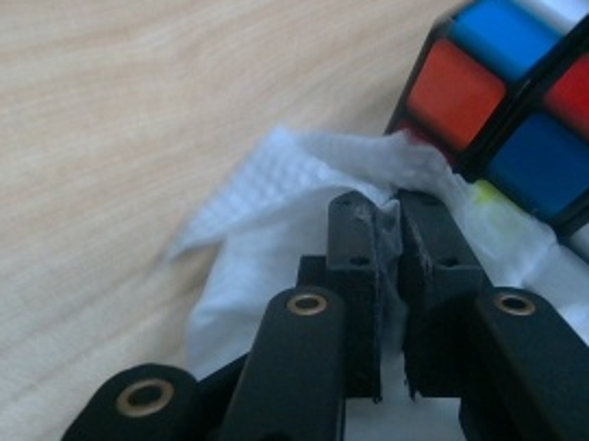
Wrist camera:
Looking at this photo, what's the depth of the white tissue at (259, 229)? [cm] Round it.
approx. 10 cm
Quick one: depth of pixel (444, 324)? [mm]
approx. 73 mm
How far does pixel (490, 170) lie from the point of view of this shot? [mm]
approx. 91 mm
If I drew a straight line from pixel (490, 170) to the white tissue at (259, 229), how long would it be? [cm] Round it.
approx. 5 cm
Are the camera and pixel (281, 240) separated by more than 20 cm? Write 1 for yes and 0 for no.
0
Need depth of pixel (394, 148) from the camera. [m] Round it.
approx. 0.09 m
